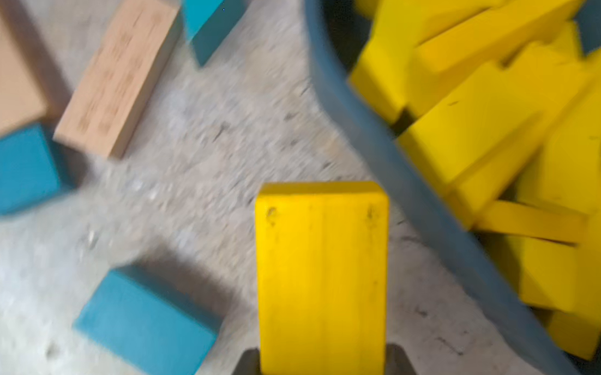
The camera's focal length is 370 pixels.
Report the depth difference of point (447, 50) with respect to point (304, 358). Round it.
6cm
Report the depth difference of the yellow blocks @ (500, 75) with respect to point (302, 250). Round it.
7cm
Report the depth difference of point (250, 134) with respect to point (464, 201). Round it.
3cm
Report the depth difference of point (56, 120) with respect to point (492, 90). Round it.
3cm
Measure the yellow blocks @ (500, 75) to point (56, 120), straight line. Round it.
20cm
